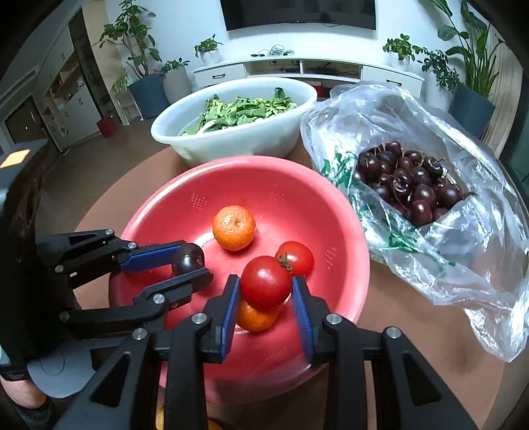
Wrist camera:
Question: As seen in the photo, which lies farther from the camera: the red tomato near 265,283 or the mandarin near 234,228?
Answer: the mandarin

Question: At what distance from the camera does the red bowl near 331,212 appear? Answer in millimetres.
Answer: 140 mm

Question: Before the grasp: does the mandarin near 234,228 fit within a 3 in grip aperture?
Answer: yes

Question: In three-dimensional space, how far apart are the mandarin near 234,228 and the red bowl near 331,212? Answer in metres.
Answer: 0.080 m

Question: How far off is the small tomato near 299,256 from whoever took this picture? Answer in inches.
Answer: 5.9 in

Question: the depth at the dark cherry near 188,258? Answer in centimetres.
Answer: 14.0 cm

